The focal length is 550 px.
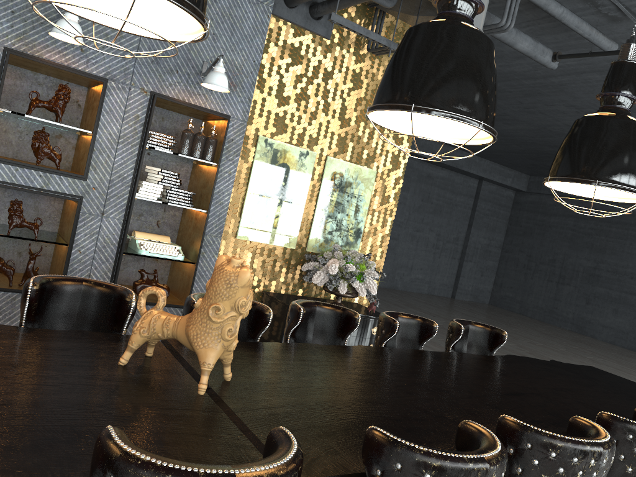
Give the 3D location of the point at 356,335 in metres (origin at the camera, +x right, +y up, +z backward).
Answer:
(0.40, -1.08, -5.80)

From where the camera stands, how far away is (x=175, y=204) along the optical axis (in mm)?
4963

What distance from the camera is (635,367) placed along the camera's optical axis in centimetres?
1144

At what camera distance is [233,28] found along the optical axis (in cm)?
501

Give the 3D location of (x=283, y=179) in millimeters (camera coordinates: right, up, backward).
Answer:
(-362, 565, -5785)

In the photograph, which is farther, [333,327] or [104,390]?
[333,327]

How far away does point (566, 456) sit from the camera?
1.90m

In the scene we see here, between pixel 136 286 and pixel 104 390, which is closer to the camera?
pixel 104 390

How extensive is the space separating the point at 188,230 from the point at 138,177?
87 cm

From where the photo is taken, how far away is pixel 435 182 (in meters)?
16.3

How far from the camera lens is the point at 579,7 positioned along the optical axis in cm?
568

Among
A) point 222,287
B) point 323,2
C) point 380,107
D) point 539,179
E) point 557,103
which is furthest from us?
point 539,179

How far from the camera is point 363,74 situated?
6.17m

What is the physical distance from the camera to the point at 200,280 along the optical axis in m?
5.20

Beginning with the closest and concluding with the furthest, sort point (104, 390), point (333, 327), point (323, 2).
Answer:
point (104, 390) < point (333, 327) < point (323, 2)

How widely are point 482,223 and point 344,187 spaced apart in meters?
12.3

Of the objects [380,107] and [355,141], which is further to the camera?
[355,141]

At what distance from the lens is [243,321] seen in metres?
3.10

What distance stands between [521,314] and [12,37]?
16.1 meters

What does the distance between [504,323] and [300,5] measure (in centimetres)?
1079

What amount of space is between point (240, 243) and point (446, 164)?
11.0m

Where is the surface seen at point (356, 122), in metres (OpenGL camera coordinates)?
(0.43, 1.24, -6.21)

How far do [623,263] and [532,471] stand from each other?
14936 mm
